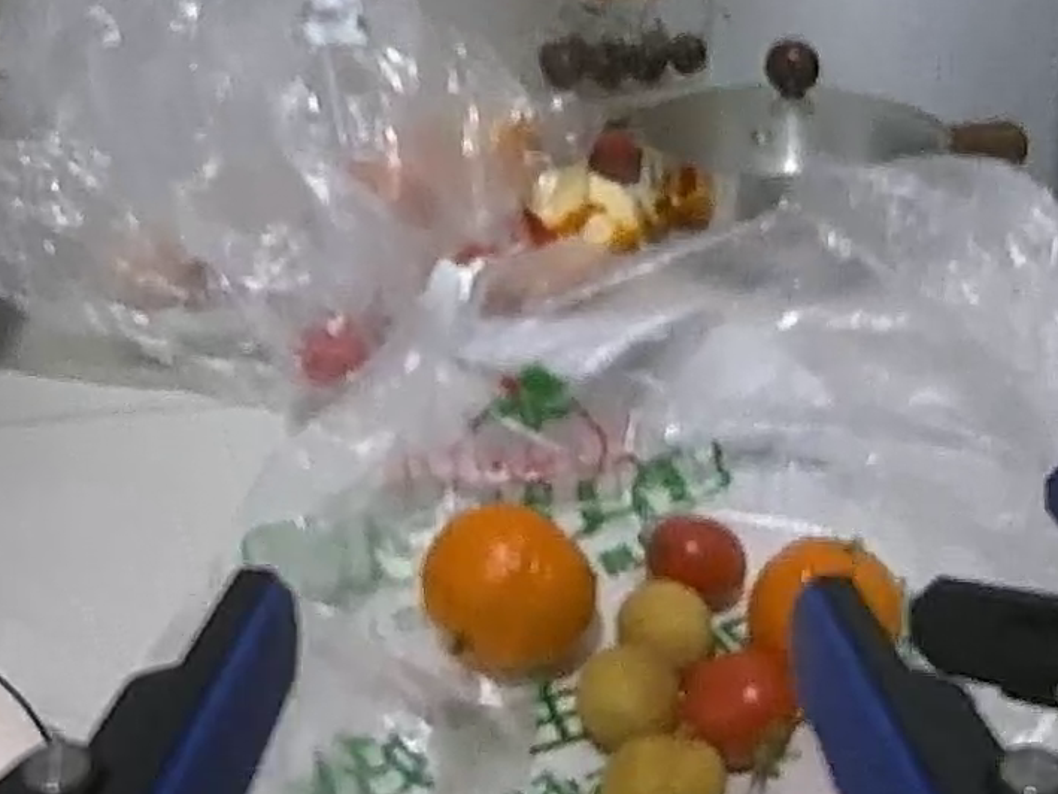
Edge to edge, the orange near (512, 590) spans 4.5 centimetres.
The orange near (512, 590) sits 21.3 centimetres from the camera.
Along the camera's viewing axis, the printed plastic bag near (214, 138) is 33.5 centimetres out.
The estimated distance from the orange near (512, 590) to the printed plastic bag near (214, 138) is 22.2 centimetres.
